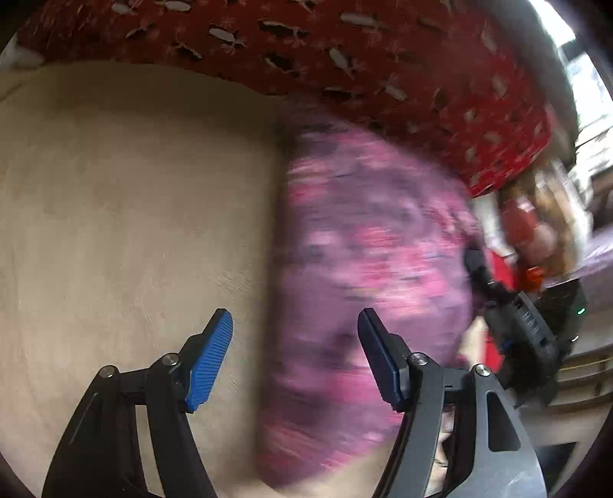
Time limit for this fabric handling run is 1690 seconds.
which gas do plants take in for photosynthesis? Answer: carbon dioxide
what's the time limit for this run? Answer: The time limit is 1690 seconds.
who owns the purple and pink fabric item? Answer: can't tell from the photo
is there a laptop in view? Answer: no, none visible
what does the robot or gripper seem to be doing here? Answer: It looks like it's handling or arranging soft patterned fabric items on a beige surface.
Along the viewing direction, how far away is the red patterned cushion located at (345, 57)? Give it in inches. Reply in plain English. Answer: 7.8 inches or so.
